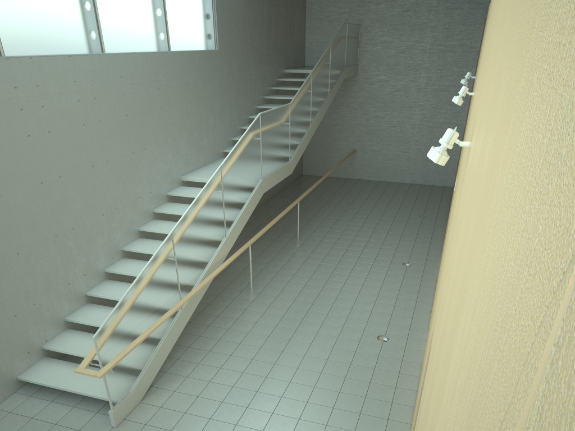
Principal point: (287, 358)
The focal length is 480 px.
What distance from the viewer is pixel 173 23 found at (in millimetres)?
7610

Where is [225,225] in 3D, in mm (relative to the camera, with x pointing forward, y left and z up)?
(7109, 925, 1982)

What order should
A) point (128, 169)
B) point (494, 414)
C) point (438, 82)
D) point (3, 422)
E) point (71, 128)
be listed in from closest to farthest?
1. point (494, 414)
2. point (3, 422)
3. point (71, 128)
4. point (128, 169)
5. point (438, 82)

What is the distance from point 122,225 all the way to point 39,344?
2270mm

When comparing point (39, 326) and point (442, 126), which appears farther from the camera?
point (442, 126)

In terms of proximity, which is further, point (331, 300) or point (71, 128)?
point (331, 300)

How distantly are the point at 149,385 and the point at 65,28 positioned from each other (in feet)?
14.3

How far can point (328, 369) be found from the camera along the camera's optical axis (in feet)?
20.7

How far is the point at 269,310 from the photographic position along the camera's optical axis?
7.69m

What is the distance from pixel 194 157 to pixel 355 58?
7.02m

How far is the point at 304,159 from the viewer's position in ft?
49.9

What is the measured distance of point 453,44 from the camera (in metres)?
12.4

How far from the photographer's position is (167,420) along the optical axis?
5448 millimetres

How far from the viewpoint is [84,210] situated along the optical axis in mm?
6440

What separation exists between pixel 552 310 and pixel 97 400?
6.04 m

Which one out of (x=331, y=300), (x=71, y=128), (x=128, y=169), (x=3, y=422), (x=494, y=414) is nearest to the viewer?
(x=494, y=414)

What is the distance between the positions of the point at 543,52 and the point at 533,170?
158 mm

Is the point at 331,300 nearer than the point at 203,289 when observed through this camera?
No

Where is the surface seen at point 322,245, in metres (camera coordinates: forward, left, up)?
(10.12, -0.74, 2.39)

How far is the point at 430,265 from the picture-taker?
30.4ft

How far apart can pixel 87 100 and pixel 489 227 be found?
6.95m

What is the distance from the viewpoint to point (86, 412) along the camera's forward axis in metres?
5.57

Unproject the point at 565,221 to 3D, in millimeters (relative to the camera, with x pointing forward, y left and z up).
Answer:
(239, -139, 68)
